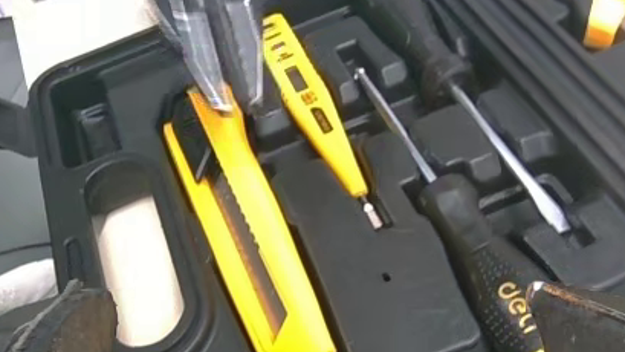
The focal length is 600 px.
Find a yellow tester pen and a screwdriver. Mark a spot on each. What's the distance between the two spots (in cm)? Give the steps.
Yellow tester pen: at (306, 97), depth ≈ 24.0 cm
Screwdriver: at (388, 0), depth ≈ 25.2 cm
Difference in the image plane ≈ 5.7 cm
Depth difference = 25.2 - 24.0 = 1.2 cm
Total distance = √(difference in the image plane² + depth difference²) = √(5.7² + 1.2²) = 5.8 cm
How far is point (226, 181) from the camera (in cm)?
22.3
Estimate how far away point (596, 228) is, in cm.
18.4
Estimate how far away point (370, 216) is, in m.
0.208
